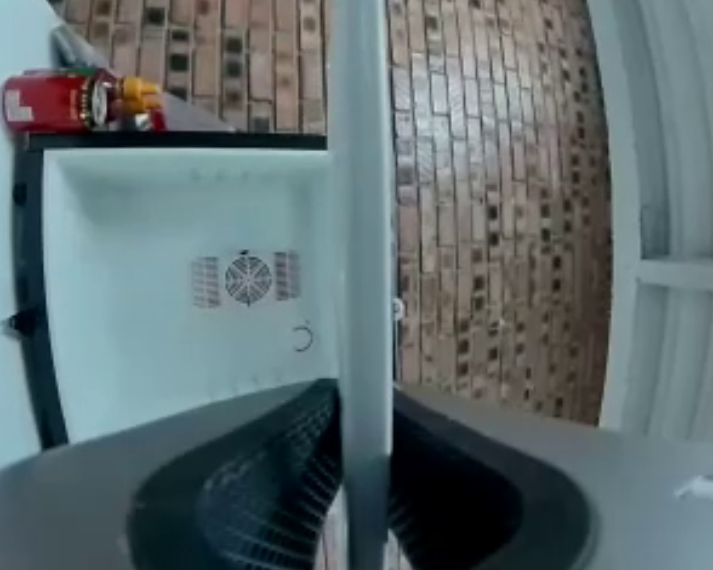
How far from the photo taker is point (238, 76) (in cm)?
68.7

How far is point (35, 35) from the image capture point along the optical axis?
0.994 feet

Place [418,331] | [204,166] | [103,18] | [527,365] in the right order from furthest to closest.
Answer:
[527,365]
[418,331]
[103,18]
[204,166]

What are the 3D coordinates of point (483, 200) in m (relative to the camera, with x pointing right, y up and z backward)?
(0.373, 0.238, -1.013)

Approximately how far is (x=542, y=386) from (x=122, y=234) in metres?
1.34

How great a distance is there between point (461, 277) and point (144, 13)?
1039mm

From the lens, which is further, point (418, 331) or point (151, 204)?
point (418, 331)

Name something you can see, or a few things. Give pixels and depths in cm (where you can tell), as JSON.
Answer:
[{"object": "shelf", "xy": [357, 309]}, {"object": "fridge", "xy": [192, 287], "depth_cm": 60.0}]

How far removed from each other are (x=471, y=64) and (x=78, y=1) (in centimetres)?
104.6

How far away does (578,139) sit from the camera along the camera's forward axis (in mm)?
1168

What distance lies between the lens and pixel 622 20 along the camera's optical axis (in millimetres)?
1343

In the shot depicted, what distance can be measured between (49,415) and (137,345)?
220 millimetres

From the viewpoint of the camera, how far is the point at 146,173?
0.47 m

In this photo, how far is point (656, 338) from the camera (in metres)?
1.61

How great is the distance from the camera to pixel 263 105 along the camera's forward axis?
0.72 metres

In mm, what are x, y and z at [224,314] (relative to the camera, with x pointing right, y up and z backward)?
(-230, -56, -628)

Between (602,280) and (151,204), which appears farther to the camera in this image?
(602,280)

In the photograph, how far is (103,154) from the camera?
350 mm
